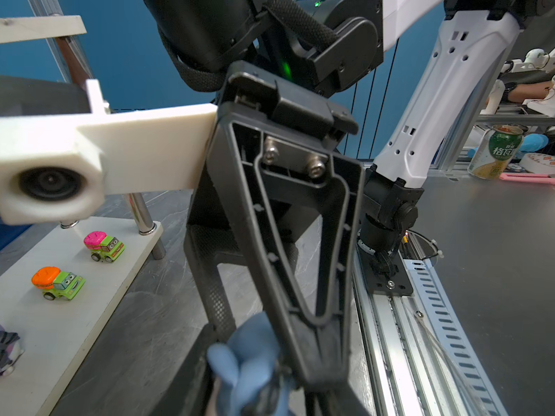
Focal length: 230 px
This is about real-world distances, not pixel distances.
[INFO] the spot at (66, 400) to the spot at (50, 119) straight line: 14.4 inches
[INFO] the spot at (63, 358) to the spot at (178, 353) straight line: 5.0 inches
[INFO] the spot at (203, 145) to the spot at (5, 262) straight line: 24.3 inches
